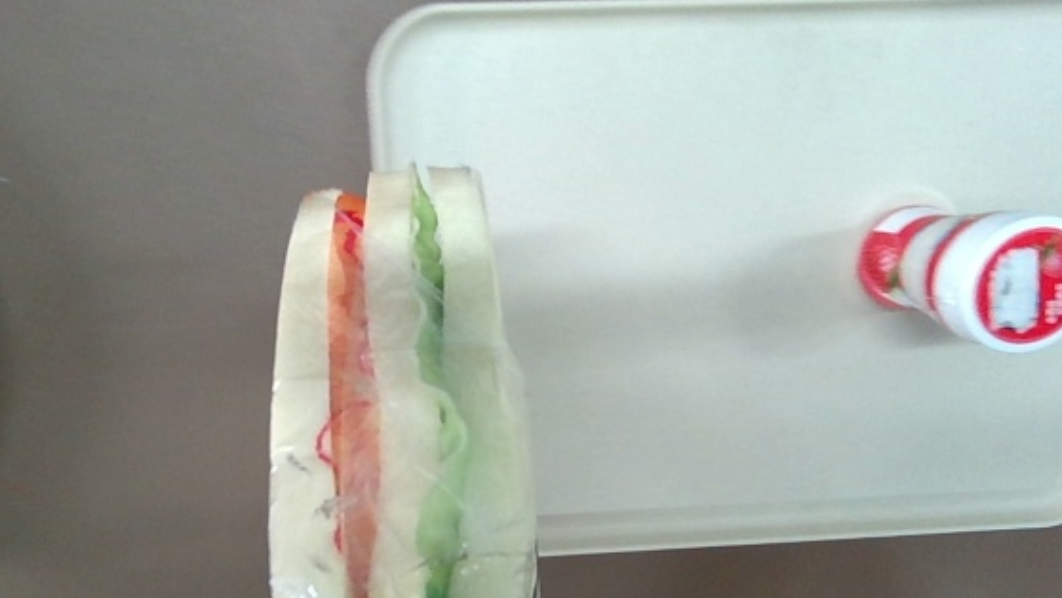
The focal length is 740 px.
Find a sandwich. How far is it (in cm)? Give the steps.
Position in the image: (402, 518)
Opposite edges: (271, 494), (530, 494)
Span in the image = 530 - 271 = 259 px
True span ~ 4.3 cm
Distance = focal length * true span / span in the image = 740 * 4.3 / 259 = 12.3 cm
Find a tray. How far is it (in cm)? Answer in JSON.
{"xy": [689, 160], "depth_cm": 34.1}
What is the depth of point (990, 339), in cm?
28.6
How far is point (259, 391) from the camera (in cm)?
36.7
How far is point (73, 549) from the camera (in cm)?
38.7
